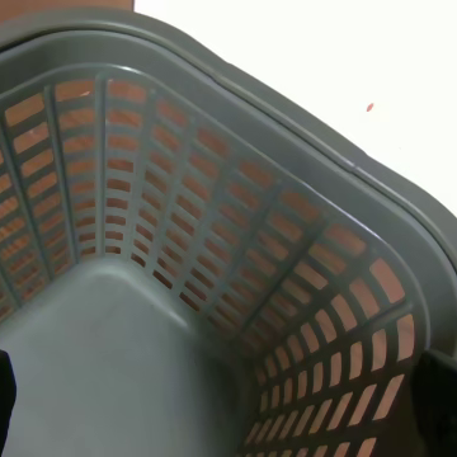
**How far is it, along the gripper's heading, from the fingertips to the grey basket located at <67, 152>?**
Looking down the gripper's axis, the fingertips are behind the grey basket located at <67, 152> by 20.8cm.

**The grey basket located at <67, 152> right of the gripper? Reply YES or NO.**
NO

